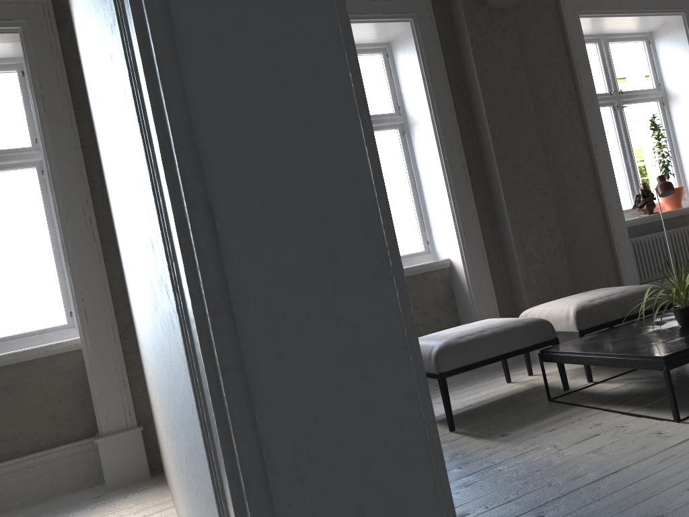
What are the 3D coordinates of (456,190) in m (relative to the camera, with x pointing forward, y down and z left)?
(4.61, -0.52, -0.67)

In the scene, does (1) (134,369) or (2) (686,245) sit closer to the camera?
(1) (134,369)

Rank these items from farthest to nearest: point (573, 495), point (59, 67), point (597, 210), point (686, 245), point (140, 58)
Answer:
point (686, 245), point (597, 210), point (59, 67), point (573, 495), point (140, 58)

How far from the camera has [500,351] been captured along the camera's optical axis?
3335 mm

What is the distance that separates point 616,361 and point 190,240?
268 cm

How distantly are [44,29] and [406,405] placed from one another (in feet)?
12.8

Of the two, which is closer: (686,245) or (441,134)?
(441,134)

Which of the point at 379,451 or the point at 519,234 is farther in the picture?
the point at 519,234

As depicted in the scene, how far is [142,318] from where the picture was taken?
7.58 ft

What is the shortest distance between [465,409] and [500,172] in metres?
1.91

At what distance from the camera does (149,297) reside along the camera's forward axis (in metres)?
1.63

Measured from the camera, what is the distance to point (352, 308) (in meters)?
0.60

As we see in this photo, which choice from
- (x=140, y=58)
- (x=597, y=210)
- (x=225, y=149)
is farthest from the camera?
(x=597, y=210)

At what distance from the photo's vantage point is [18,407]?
3.54m

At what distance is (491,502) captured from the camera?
2183mm

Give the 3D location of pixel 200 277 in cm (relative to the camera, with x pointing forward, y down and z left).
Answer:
(57, 2, 16)

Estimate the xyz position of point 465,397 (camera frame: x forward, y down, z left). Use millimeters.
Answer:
(3865, 901, -616)

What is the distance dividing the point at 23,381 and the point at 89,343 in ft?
1.58

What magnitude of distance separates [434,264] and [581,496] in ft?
8.94

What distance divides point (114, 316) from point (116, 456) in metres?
0.82

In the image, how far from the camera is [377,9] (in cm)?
450

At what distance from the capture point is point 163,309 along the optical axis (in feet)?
4.16

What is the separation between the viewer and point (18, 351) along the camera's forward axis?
352 centimetres
